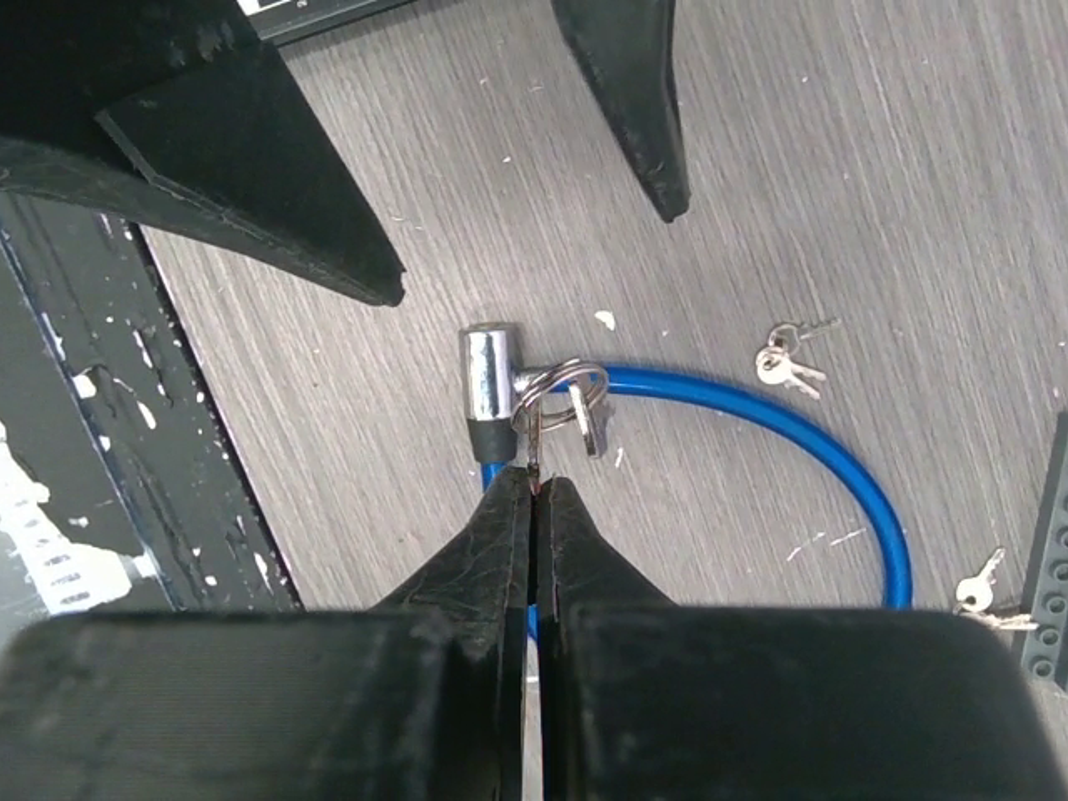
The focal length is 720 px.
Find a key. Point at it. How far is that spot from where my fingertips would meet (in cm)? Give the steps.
Where the fingertips would meet: at (536, 484), depth ≈ 14.9 cm
Key: at (780, 371), depth ≈ 32.6 cm
Forward = object depth - fingertip depth = 32.6 - 14.9 = 17.7 cm
Right of the fingertips ≈ 10.6 cm
Down from the fingertips ≈ -3.1 cm
Distance = √(forward² + right² + down²) = √(17.7² + 10.6² + (-3.1)²) = 20.9 cm
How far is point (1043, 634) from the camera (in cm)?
33.2
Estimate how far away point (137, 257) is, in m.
0.338
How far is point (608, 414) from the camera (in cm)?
33.7
